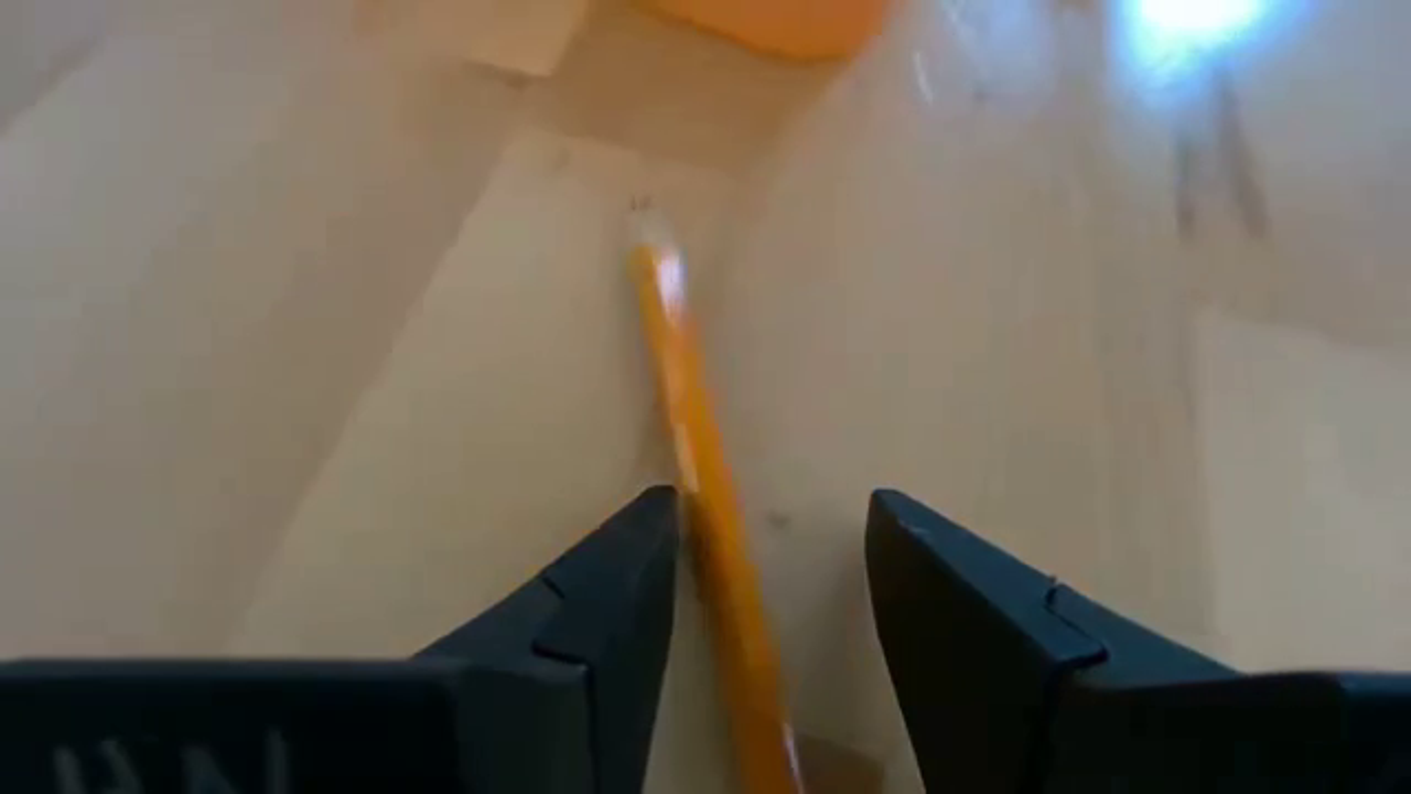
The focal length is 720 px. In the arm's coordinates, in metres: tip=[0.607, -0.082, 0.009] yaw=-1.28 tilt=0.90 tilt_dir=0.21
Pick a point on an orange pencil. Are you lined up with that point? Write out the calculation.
Orange pencil: at (695, 442)
Spot straight below the gripper: (777, 529)
Gap right in the picture ≈ -0.013 m
Gap up in the picture ≈ 0.012 m
Picture right, in the arm's axes = (cos(yaw), sin(yaw)) = (cos(-1.28), sin(-1.28)) = (0.287, -0.958)
Picture up, in the arm's axes = (-sin(yaw), cos(yaw)) = (0.958, 0.287)
Move = gap right × picture right + gap up × picture up = -0.013 × (0.287, -0.958) + 0.012 × (0.958, 0.287) = (0.008, 0.016) m
Target = tip + move = (0.607, -0.082) + (0.008, 0.016) = (0.615, -0.066) m
Length of the move = √(0.008² + 0.016²) = 0.018 m
Lined up (within 0.02 m)? 0.018 < 0.02, so yes
